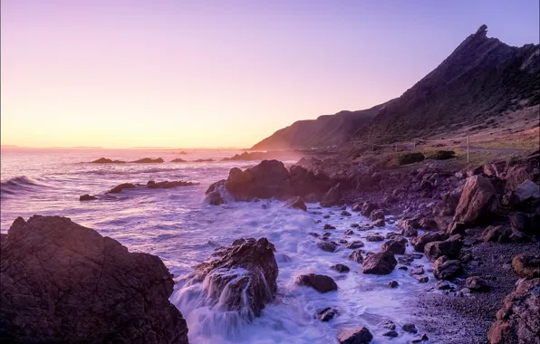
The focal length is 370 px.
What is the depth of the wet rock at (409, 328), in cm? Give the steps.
Edge pixels: (401, 328), (417, 328)
Real size ≈ 31.5 cm
Apparent size = 417 − 401 = 16 px
Distance = focal length × real size / apparent size = 370 × 31.5 / 16 = 728.4 cm
